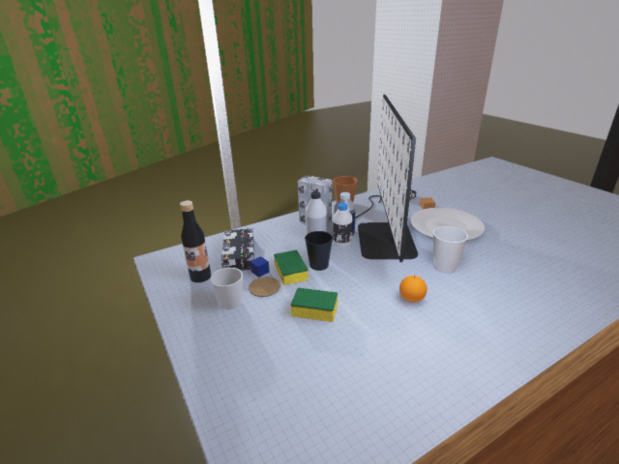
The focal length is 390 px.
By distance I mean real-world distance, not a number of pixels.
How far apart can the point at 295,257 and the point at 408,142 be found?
450mm

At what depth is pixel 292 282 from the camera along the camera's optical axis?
1071mm

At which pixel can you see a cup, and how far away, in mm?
(446, 249), 1051 mm

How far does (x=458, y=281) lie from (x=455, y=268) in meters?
0.04

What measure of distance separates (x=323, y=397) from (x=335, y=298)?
0.842ft

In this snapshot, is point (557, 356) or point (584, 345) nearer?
point (584, 345)

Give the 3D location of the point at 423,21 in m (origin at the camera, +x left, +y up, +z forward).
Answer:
(-0.593, 1.098, 2.041)

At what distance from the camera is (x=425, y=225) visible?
1.33 metres

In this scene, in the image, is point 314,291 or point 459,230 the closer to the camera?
point 314,291

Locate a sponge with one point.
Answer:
[314, 304]

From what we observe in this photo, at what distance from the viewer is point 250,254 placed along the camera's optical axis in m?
1.13

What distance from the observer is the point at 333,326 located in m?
0.93

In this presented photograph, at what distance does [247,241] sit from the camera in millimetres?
1202

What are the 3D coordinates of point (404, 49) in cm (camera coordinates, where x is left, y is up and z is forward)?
(-53.6, 102.5, 220.0)

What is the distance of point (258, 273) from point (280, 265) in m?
0.07

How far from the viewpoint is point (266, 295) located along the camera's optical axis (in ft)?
3.37

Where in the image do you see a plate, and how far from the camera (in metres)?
[447, 217], 1.380 metres

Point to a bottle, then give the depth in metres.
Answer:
(342, 226), 1.199 metres

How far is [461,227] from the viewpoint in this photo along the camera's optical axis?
131.6 cm

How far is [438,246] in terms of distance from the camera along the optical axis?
106.3 cm

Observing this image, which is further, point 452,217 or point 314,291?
point 452,217
